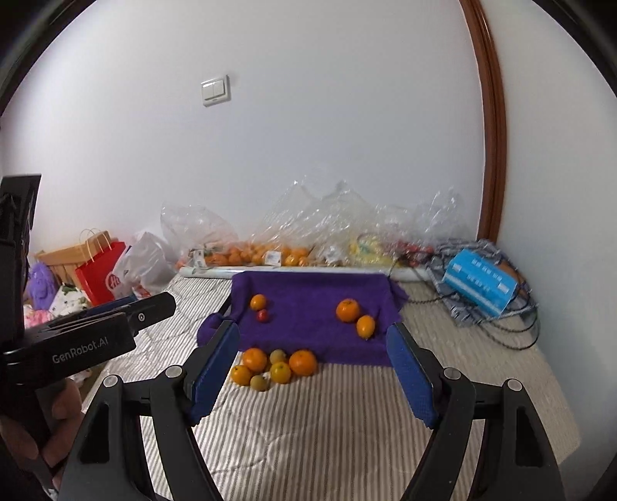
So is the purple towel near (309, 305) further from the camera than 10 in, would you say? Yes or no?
Yes.
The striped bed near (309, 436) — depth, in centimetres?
About 25.1 cm.
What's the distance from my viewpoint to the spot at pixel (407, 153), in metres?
Looks like 0.560 m.
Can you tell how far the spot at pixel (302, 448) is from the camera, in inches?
Its depth is about 9.3 in.
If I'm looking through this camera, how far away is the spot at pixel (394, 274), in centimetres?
Estimated at 52.4 cm.
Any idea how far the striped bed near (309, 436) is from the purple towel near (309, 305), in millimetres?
Looks like 274 mm.
